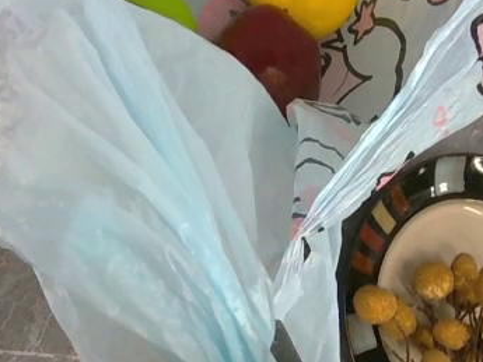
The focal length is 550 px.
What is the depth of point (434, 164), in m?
0.39
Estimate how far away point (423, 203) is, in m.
0.40
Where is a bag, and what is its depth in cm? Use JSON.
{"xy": [172, 214], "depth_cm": 10.5}
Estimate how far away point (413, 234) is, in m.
0.40
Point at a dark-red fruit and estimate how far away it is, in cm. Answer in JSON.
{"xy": [263, 38], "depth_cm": 31.5}
